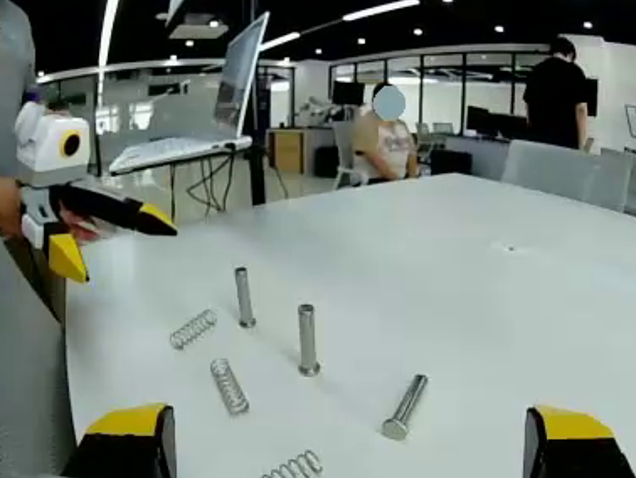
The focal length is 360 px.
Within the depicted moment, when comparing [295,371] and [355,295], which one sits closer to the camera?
[295,371]

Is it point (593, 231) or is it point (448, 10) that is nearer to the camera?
point (593, 231)

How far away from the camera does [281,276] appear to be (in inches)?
17.18

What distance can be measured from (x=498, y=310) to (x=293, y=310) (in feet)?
0.713

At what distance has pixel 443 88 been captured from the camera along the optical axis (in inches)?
215.04

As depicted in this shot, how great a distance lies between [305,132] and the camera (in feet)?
17.110

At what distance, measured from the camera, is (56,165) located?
0.263 meters

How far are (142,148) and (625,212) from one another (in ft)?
4.284

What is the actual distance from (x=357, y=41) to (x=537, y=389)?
21.397ft

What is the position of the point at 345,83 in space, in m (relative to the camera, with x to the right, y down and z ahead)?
(0.394, -2.358, 5.024)

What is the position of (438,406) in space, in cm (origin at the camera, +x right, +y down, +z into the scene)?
(8.4, 11.8, 22.1)

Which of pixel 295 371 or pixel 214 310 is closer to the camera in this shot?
pixel 295 371

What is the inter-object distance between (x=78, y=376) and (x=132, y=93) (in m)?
5.442

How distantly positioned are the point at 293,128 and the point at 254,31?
4.896m

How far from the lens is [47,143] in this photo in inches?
9.89

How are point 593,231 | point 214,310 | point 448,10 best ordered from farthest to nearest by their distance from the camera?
1. point 448,10
2. point 593,231
3. point 214,310

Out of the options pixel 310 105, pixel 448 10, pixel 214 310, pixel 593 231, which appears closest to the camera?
pixel 214 310

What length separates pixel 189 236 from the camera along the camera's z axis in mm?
595

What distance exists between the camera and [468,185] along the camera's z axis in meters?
1.016

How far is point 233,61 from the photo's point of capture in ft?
2.432

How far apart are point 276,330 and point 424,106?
20.242ft

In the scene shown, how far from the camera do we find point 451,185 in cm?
99.9

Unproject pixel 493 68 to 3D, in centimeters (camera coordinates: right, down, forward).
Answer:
(290.3, -293.4, 499.6)
